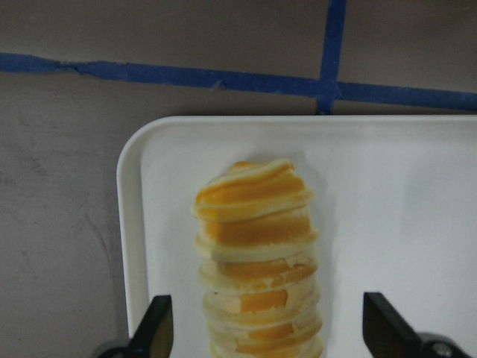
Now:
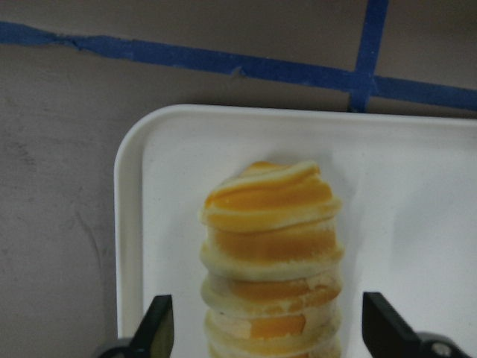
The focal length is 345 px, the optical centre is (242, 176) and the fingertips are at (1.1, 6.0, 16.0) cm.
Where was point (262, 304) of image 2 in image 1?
[249, 282]
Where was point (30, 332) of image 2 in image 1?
[50, 323]
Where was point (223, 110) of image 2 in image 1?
[208, 119]
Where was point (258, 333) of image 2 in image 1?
[247, 308]
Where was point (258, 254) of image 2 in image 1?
[243, 240]
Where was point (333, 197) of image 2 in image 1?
[305, 188]
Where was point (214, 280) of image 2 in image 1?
[207, 264]
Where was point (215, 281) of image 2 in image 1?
[208, 265]
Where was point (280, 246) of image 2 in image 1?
[261, 232]
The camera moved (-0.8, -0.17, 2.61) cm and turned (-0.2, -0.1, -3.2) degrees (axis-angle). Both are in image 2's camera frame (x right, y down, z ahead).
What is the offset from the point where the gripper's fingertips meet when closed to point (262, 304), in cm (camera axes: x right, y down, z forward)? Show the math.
Match in image 1: (249, 282)
Lens distortion: small
Without the rotation = (249, 282) rotated by (0.2, 0.1, 3.2) degrees = (244, 281)
Disparity in y = 281 − 304 = -23 px
Pixels from centre = 281 − 176 = 105 px
Depth = (focal length × move down − pixels from centre × move ahead) / disparity = (345 × (-0.17) − 105 × 2.61) / (-23) = (-58.65 − 274.05) / (-23) = -332.7 / (-23) = 14.5 cm
Right of the camera = (x − centre x) × depth / focal length = (262 − 242) × 14.5 / 345 = 0.8 cm
Down from the camera = (y − centre y) × depth / focal length = (304 − 176) × 14.5 / 345 = 5.4 cm
Offset = (right, down, depth) − fingertips = (0.8, 5.4, 14.5) − (1.1, 6.0, 16.0) = (-0.3, -0.6, -1.5) cm
Would the fingertips close on that exact spot? yes
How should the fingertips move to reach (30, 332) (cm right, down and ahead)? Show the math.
Match in image 1: (50, 323)
Lens distortion: small
Without the rotation = (50, 323) rotated by (0.2, 0.1, 3.2) degrees = (43, 311)
Disparity in y = 311 − 332 = -21 px
Pixels from centre = 311 − 176 = 135 px
Depth = (focal length × move down − pixels from centre × move ahead) / disparity = (345 × (-0.17) − 135 × 2.61) / (-21) = (-58.65 − 352.35) / (-21) = -411 / (-21) = 19.6 cm
Right of the camera ≈ -12.2 cm
Down from the camera ≈ 8.9 cm
Offset = (right, down, depth) − fingertips = (-12.2, 8.9, 19.6) − (1.1, 6.0, 16.0) = (-13.3, 2.9, 3.6) cm
Would the fingertips close on that exact spot? no
